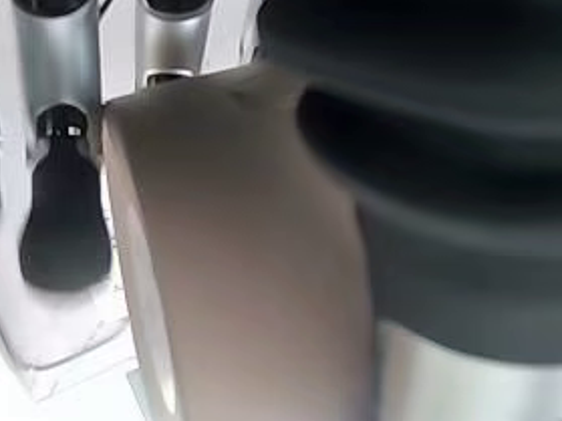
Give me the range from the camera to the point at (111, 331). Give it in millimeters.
about 797 mm

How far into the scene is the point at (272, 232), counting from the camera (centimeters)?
about 8.5 cm

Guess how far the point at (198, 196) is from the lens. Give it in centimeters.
about 8.6 cm

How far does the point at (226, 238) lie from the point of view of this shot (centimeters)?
about 8.4 cm

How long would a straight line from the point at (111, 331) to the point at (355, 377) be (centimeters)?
about 76.1 cm

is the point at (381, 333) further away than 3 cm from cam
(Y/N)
Y

